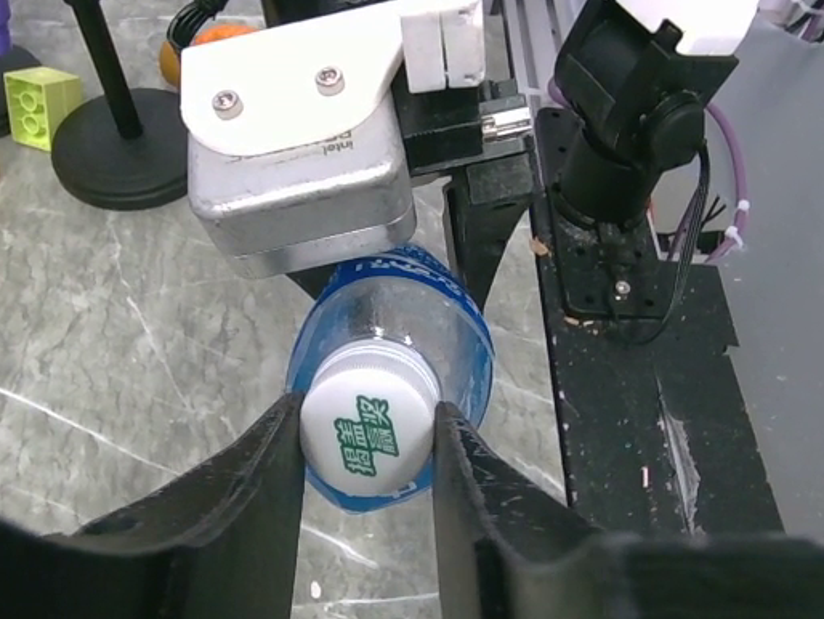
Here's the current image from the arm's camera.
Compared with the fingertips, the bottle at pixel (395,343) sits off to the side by 5 mm to the right.
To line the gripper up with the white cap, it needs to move 1 mm to the right.
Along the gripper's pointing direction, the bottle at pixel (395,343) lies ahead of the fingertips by 10 mm.
